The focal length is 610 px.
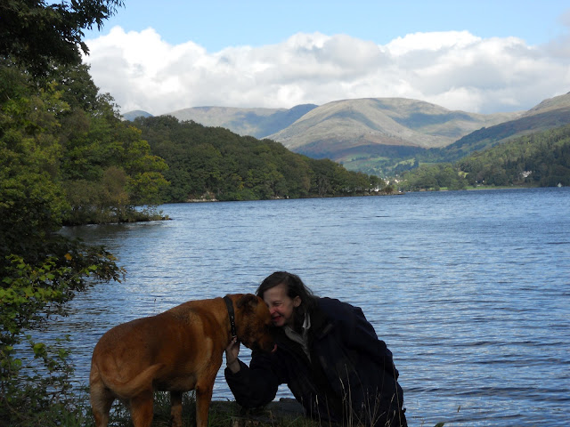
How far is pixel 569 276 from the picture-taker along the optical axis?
2220cm

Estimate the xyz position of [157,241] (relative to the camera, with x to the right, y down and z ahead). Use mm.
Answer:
(-8793, 1930, 41750)

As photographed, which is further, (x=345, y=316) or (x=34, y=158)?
(x=34, y=158)

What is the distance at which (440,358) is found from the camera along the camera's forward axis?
11.2 metres

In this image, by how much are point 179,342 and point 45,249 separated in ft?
16.7

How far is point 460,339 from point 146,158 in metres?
60.5

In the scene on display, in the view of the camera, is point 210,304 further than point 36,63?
No

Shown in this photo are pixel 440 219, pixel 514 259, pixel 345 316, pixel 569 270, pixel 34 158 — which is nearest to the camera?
pixel 345 316

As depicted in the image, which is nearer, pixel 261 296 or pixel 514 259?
pixel 261 296

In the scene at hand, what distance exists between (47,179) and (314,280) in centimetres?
2094

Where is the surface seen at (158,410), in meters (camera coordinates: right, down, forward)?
(-1.06, 1.64, 5.05)

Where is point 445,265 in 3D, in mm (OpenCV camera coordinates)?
(6929, 2246, 26156)

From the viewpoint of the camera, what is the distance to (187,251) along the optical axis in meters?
35.1

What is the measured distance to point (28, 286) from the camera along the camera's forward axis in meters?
5.29

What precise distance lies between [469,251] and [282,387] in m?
24.7

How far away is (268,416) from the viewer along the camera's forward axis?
508 cm

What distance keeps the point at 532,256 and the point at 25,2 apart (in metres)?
25.8

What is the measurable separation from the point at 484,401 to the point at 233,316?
20.6ft

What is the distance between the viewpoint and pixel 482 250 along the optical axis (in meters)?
32.6

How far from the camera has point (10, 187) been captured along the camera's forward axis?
2038 cm

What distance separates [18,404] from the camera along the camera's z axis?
5.74 metres

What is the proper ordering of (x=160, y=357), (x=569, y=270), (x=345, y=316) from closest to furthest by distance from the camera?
(x=160, y=357)
(x=345, y=316)
(x=569, y=270)

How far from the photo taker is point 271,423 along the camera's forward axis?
486 centimetres
